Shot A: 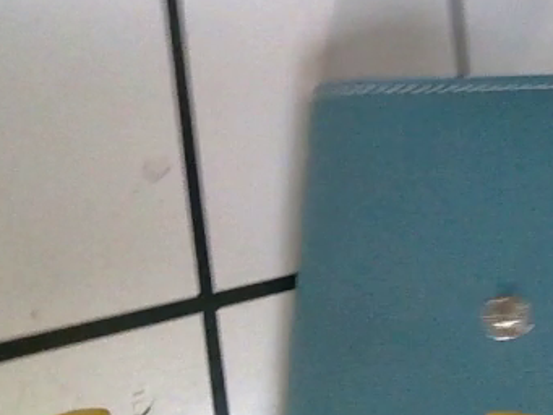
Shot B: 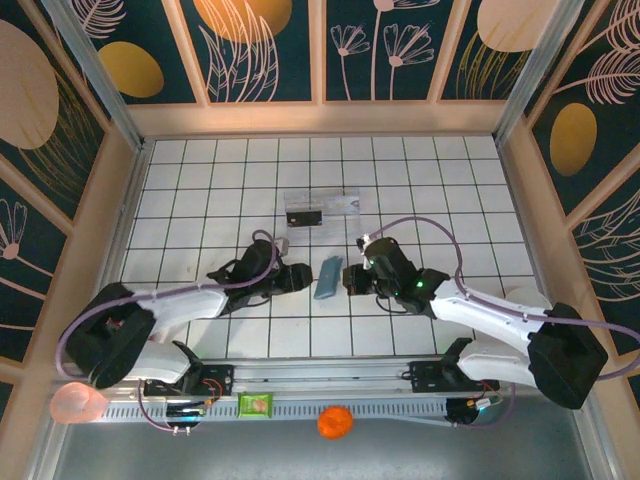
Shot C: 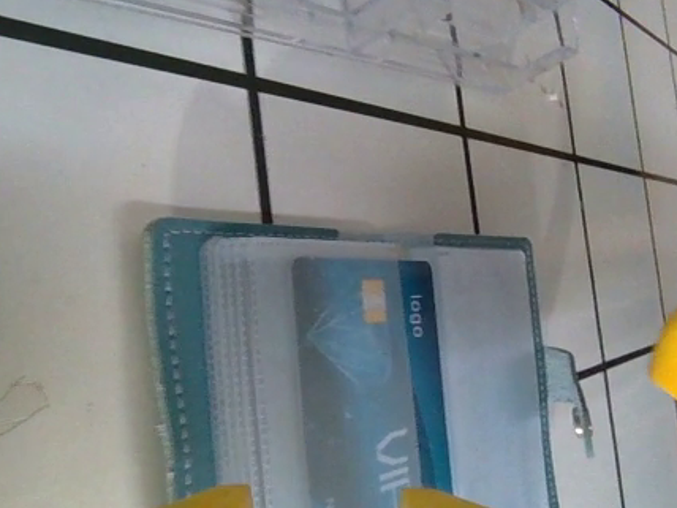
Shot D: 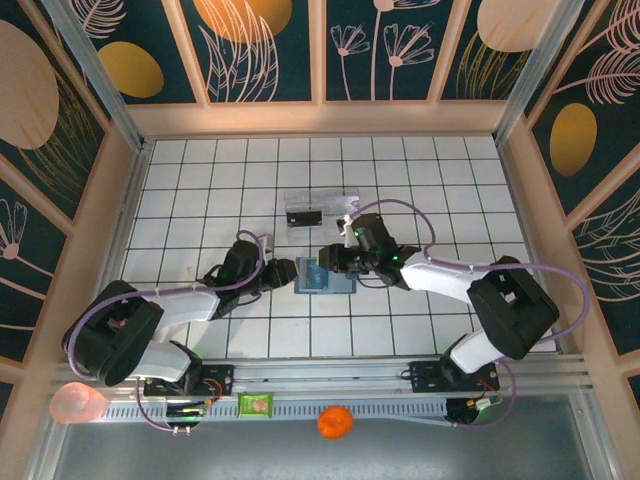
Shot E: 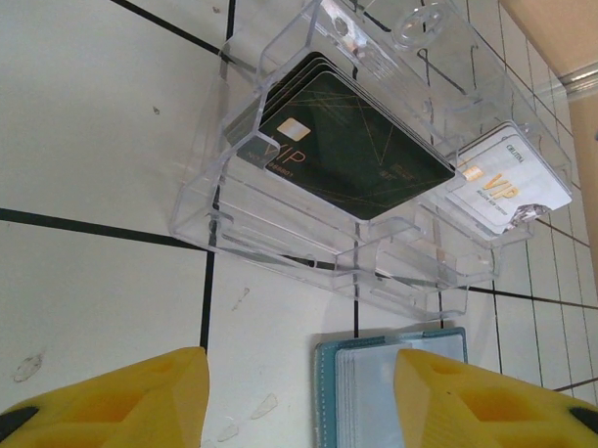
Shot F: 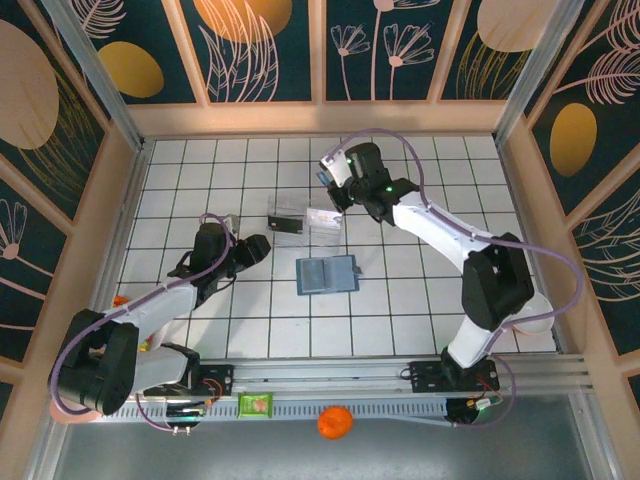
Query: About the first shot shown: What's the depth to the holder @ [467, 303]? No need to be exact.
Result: I'd estimate 15 cm.
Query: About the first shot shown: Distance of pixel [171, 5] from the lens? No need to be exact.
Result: Its depth is about 14 cm.
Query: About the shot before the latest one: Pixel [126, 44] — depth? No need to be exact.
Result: Depth: 16 cm.
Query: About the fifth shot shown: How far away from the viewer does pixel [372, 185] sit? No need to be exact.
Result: The camera is 19 cm from pixel [372, 185].
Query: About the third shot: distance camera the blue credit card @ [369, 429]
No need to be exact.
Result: About 16 cm from the camera.
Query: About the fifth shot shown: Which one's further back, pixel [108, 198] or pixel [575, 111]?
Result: Pixel [575, 111] is further.
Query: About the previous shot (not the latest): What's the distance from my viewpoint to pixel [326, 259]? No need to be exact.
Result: It's about 22 cm away.
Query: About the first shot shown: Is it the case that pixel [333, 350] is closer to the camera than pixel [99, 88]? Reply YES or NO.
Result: NO
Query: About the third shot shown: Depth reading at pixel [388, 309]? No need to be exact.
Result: Maybe 17 cm.
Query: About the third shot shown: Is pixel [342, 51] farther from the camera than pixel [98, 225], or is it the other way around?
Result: Pixel [342, 51], I'd say.
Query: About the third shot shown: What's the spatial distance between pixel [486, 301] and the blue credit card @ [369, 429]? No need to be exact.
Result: About 8 cm apart.
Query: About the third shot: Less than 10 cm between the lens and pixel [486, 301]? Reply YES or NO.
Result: NO
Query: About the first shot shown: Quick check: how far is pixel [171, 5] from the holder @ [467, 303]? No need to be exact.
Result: Looks like 9 cm.
